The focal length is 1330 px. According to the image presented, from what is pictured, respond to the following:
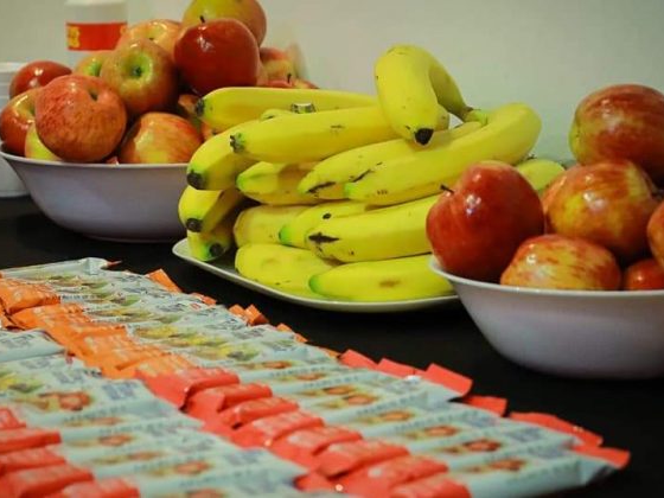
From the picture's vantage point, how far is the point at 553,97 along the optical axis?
1.47 metres

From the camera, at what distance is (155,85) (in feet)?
5.01

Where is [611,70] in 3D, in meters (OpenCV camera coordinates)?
(0.29, -0.19, 1.39)

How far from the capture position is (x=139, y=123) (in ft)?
4.99

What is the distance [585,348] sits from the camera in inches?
39.2

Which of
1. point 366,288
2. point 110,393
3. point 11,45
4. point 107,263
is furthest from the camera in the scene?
point 11,45

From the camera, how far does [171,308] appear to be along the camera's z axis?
47.9 inches

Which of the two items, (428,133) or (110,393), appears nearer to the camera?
(110,393)

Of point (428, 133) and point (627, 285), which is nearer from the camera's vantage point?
point (627, 285)

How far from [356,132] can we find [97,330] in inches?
13.3

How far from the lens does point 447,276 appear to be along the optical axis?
1049 mm

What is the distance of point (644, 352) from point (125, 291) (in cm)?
53

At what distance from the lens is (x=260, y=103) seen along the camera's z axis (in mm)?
1427

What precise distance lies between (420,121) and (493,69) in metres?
0.36

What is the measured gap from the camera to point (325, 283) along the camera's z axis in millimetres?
1207

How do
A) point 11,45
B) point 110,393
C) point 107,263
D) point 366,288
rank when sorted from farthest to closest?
point 11,45 > point 107,263 > point 366,288 > point 110,393

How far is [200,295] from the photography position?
50.5 inches

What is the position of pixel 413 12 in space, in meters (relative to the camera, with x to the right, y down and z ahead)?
(0.10, -0.30, 1.67)

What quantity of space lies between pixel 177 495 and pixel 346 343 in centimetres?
41

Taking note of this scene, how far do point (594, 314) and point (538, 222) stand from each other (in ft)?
0.39

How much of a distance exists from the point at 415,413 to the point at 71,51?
1.24 meters

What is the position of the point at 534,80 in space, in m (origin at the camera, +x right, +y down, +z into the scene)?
(0.23, -0.19, 1.50)

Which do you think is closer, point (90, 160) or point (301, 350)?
point (301, 350)
